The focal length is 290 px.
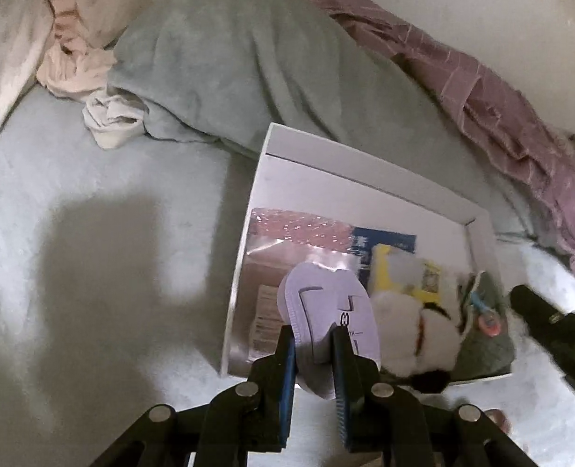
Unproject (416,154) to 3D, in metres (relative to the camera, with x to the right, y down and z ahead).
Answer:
(0.129, -0.083, 0.264)

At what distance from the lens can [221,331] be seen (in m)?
0.188

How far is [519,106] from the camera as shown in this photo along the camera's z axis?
2.107 ft

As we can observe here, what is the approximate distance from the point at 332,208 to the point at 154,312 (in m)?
0.171

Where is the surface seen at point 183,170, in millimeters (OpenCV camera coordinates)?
(-99, -61, 257)

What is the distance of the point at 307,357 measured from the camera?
0.110 metres

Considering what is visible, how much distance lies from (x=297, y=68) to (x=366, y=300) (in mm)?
207

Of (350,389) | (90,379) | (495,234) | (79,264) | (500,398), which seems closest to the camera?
(350,389)

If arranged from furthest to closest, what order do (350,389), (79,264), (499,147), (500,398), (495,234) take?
1. (495,234)
2. (499,147)
3. (500,398)
4. (79,264)
5. (350,389)

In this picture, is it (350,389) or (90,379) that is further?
(90,379)

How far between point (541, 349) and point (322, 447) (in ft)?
1.144

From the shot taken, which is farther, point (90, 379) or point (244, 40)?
point (244, 40)

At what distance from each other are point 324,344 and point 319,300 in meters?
0.021

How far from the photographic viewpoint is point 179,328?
18.1 centimetres

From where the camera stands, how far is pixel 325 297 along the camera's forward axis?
128 mm

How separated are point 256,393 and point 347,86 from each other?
0.263 m

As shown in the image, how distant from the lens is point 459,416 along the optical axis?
0.057 metres

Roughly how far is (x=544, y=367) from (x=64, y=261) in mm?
564

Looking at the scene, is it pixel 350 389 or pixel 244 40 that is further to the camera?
pixel 244 40

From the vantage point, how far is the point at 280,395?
0.075 meters

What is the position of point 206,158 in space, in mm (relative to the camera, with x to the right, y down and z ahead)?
(-81, -75, 273)

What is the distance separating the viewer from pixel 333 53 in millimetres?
237

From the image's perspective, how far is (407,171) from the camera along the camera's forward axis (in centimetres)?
25.7
